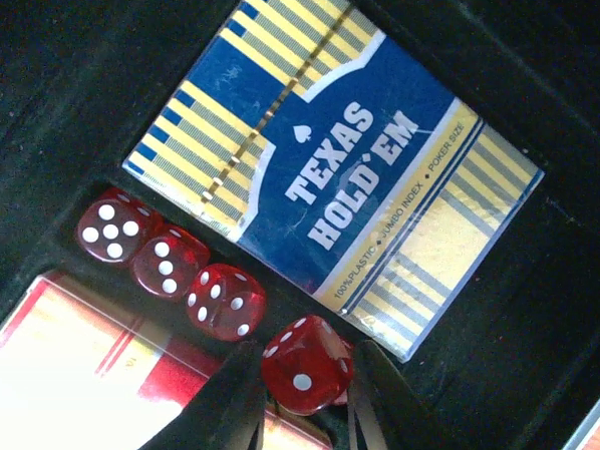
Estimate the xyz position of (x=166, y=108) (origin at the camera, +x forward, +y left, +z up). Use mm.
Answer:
(92, 31, 27)

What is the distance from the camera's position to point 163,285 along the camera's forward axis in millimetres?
102

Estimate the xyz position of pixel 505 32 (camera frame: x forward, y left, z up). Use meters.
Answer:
(0.087, -0.046, 0.044)

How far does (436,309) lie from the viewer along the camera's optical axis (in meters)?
0.108

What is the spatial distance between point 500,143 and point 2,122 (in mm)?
134

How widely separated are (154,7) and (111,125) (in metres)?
0.035

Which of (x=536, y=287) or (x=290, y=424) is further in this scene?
(x=536, y=287)

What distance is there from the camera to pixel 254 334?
0.114 m

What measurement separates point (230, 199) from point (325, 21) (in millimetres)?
49

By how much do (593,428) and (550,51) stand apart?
10.5cm

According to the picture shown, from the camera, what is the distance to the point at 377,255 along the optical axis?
10.3cm

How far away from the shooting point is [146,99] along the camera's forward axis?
107 mm

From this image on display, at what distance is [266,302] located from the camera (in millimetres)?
112

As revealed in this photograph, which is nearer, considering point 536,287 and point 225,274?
point 225,274

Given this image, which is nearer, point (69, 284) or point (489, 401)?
point (69, 284)

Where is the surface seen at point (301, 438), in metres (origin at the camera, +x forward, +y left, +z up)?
(0.108, 0.000, -0.059)

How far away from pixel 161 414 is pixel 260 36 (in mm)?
97

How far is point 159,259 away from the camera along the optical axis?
0.330 feet

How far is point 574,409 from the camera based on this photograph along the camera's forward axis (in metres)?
0.115

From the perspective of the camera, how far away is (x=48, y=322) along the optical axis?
0.309 feet
